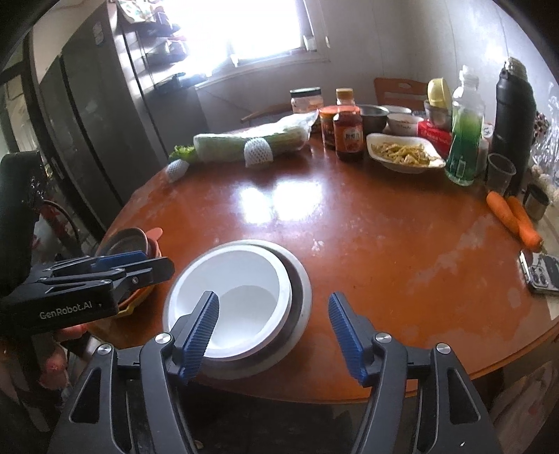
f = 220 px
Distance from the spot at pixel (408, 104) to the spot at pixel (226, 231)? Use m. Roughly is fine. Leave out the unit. 1.27
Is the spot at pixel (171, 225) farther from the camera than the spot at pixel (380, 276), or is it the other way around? spot at pixel (171, 225)
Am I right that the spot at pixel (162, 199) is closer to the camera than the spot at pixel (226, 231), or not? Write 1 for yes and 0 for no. 0
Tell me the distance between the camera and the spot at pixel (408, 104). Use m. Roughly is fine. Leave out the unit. 0.89
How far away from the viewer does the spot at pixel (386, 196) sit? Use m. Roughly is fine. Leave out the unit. 0.31
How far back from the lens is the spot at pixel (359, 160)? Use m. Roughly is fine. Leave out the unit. 0.41
